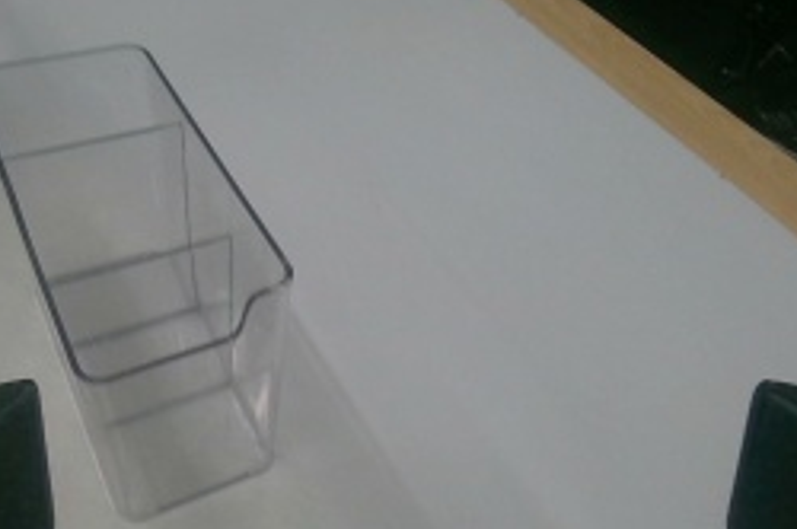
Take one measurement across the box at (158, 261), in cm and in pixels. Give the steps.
Physical span: about 16.2 cm
Endpoints: (84, 52), (235, 475)
Span in the image = sqrt((235 - 84)^2 + (475 - 52)^2) = 449 px
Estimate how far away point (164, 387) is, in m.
0.192
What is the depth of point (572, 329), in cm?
32.7
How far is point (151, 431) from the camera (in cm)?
21.3
